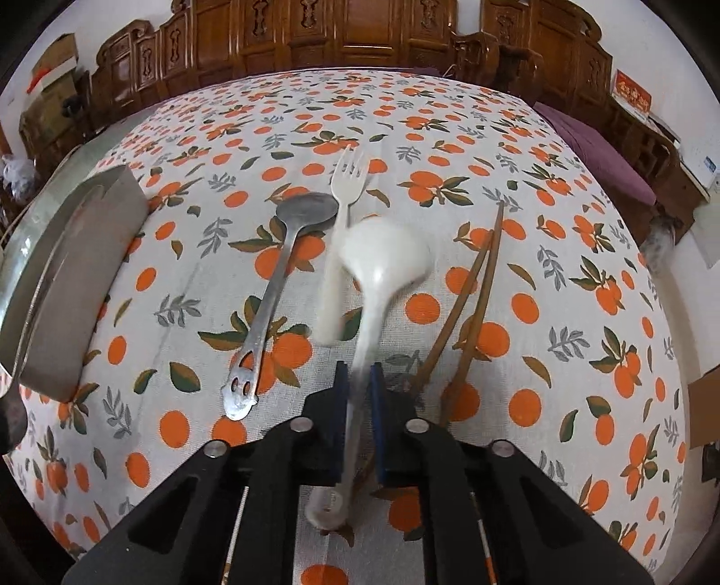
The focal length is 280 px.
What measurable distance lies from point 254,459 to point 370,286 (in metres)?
0.104

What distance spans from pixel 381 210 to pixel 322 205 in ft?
0.136

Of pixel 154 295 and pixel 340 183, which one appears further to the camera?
pixel 340 183

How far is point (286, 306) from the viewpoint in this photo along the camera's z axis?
0.150 meters

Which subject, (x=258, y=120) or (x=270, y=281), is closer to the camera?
(x=270, y=281)

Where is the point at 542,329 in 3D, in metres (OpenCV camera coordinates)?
(0.113, 0.016, 0.142)

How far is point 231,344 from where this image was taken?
0.139 meters

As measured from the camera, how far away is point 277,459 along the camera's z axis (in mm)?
63

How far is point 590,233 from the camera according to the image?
0.623ft

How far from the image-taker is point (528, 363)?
0.133m

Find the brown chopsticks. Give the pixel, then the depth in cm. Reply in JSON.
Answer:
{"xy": [484, 293], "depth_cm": 15.5}

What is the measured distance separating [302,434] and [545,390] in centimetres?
13.2

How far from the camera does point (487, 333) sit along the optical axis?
0.142m

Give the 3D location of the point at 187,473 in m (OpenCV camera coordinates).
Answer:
(-0.045, 0.044, 0.052)

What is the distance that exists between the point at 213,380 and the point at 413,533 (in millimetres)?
125

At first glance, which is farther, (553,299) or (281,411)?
(553,299)

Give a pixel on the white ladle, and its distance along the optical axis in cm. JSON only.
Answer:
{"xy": [383, 257], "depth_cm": 15.2}

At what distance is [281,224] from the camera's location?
182 millimetres

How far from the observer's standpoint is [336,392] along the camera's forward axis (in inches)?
3.86
